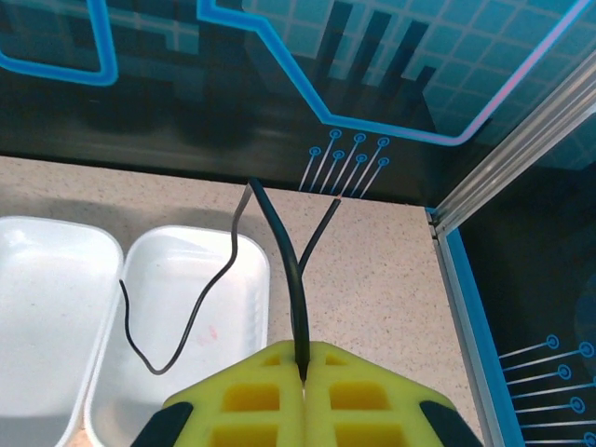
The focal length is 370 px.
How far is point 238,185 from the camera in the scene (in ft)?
1.889

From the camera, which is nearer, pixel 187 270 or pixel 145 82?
pixel 145 82

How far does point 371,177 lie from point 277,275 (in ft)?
0.734

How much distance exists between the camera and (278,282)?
50.8cm

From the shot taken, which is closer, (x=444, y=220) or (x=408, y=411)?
(x=408, y=411)

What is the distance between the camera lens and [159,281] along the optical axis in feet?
1.518

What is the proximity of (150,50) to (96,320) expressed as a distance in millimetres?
311

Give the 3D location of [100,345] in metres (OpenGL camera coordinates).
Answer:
(-0.195, -0.115, -0.353)

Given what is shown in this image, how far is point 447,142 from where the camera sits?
0.531m

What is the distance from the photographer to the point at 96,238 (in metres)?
0.420

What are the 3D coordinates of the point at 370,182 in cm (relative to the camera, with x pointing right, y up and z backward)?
(11.8, 7.4, -60.7)

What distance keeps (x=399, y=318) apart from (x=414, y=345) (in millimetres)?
43

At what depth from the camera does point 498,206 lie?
1.882ft

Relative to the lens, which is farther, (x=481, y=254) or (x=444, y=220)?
(x=444, y=220)

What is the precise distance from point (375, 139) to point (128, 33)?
1.086ft

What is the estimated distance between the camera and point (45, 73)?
0.407 m

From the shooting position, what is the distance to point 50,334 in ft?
1.321
